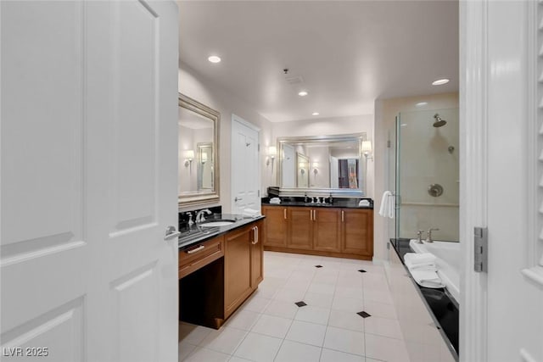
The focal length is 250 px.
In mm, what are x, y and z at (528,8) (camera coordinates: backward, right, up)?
(-507, 526, 353)

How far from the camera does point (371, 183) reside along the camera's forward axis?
4359mm

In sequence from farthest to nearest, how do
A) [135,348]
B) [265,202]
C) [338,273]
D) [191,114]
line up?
[265,202] → [338,273] → [191,114] → [135,348]

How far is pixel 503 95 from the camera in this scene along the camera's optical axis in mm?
564

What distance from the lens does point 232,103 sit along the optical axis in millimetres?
3438

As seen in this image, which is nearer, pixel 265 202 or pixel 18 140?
pixel 18 140

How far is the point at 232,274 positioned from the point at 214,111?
188cm

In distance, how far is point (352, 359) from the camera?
68.5 inches

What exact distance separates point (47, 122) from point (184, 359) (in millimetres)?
1759

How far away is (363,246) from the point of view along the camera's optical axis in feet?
12.8

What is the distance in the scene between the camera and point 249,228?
2570 mm

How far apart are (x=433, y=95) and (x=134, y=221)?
386 centimetres

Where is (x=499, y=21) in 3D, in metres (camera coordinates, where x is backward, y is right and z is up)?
(-0.57, 0.53, 0.37)

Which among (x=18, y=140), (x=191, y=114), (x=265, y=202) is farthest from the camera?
(x=265, y=202)

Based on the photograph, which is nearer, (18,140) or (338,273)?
(18,140)

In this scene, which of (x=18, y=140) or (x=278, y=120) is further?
(x=278, y=120)

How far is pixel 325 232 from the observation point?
13.5 ft

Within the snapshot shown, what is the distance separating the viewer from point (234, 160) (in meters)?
3.46

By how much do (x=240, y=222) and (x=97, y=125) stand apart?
1786 mm

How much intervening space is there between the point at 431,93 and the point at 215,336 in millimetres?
3798

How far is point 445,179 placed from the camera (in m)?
3.01

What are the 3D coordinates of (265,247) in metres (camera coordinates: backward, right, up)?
(-4.50, -0.12, -1.22)

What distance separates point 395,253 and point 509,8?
2.27 metres
